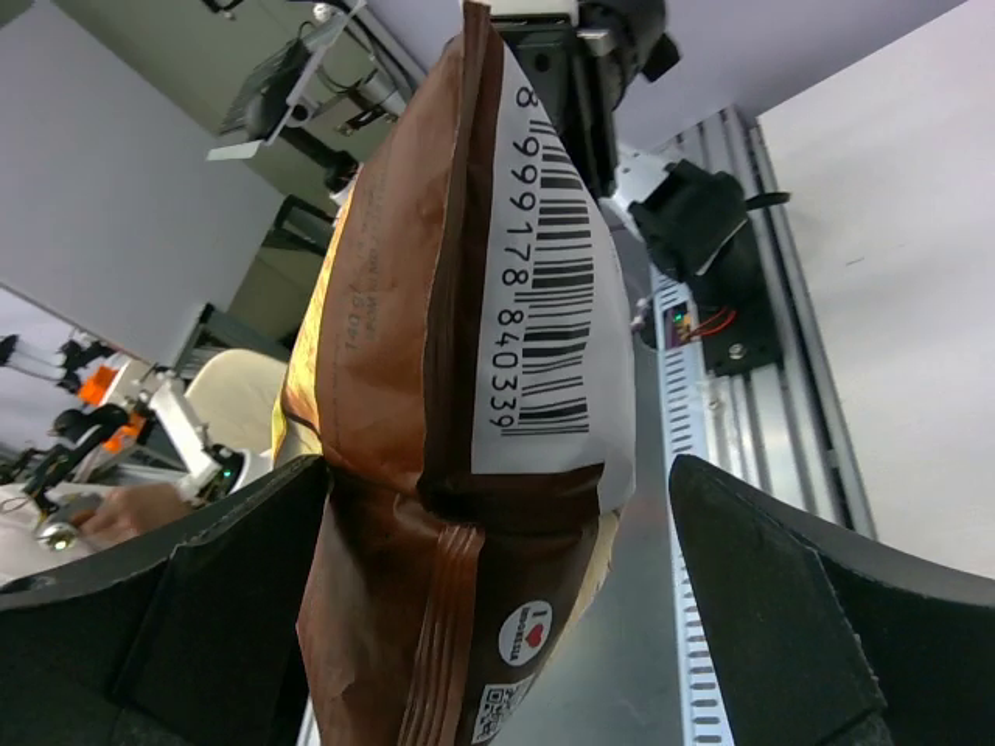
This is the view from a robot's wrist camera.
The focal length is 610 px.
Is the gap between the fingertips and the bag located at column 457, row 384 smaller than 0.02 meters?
Nope.
